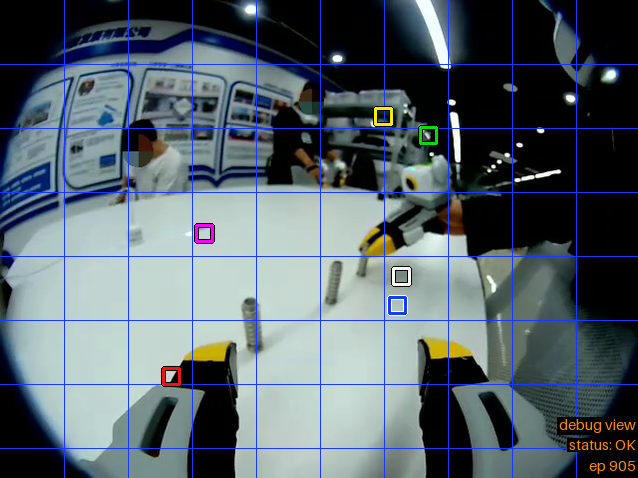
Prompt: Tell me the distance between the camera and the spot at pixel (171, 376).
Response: 12.1 centimetres

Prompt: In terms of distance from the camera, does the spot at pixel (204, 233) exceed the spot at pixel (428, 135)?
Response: No

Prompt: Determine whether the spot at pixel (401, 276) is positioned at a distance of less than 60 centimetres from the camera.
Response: Yes

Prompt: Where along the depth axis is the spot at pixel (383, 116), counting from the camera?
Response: 236.3 centimetres

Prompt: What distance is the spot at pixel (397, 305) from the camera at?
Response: 27.6 centimetres

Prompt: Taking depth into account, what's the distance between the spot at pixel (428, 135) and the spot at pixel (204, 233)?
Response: 390.8 centimetres

